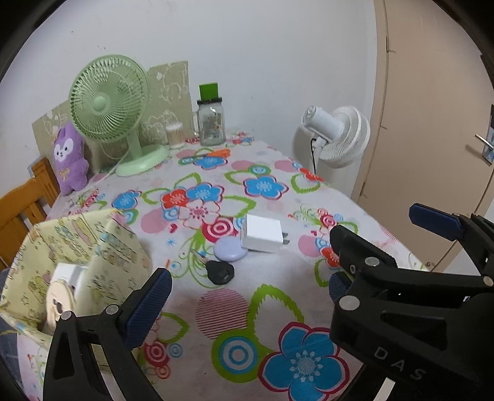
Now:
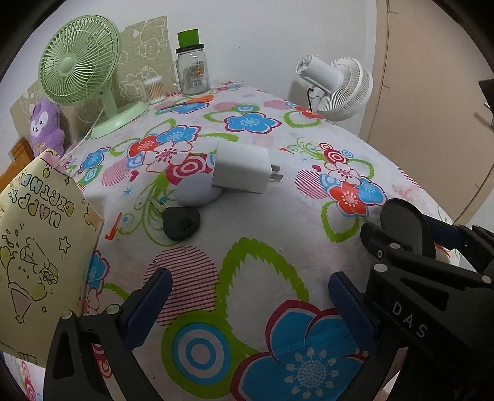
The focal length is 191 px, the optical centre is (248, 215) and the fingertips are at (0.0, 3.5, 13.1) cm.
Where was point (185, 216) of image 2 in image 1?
[223, 268]
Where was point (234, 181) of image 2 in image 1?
[257, 245]
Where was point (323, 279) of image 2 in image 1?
[313, 310]
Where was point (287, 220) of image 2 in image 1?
[292, 272]
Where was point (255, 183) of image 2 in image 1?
[271, 246]
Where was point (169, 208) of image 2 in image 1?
[210, 261]
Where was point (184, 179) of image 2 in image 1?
[219, 240]
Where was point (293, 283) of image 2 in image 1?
[295, 312]
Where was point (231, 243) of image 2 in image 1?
[256, 287]
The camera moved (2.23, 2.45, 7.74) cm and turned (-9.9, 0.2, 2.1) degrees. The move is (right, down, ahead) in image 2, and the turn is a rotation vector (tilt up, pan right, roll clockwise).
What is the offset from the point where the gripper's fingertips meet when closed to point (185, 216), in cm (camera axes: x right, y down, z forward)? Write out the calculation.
Match in image 1: (223, 268)
Lens distortion: too large to triangulate
Depth by eye ~ 14.5 cm
Right of the camera ~ -5.0 cm
Down from the camera ~ 0.0 cm
Offset = (right, down, depth) - fingertips = (-5.0, 0.0, 14.5) - (0.0, 3.5, 13.1) = (-5.0, -3.5, 1.4) cm
Between the fingers? no
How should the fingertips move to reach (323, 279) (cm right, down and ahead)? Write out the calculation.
Match in image 1: (313, 310)
Lens distortion: too large to triangulate
Depth by eye ~ 11.2 cm
Right of the camera ~ 4.9 cm
Down from the camera ~ 4.2 cm
Offset = (right, down, depth) - fingertips = (4.9, 4.2, 11.2) - (0.0, 3.5, 13.1) = (4.9, 0.7, -1.9) cm
Between the fingers? maybe
